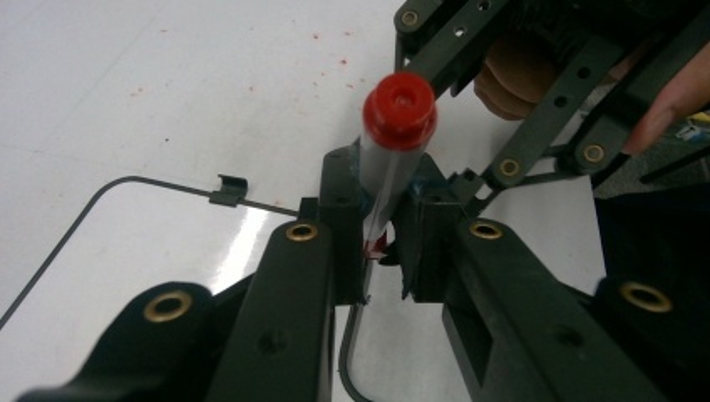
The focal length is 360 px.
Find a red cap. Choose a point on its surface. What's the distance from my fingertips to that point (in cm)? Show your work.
Where the fingertips would meet: at (371, 185), depth ≈ 10.8 cm
Red cap: at (401, 108), depth ≈ 6.6 cm
Forward = object depth − fingertip depth = 6.6 − 10.8 = -4.2 cm
Right of the fingertips ≈ 0.4 cm
Down from the fingertips ≈ -1.2 cm
Total distance = √(forward² + right² + down²) = √((-4.2)² + 0.4² + (-1.2)²) = 4.4 cm
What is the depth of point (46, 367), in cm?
16.0
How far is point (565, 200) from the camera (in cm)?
21.6
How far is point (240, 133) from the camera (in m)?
0.239
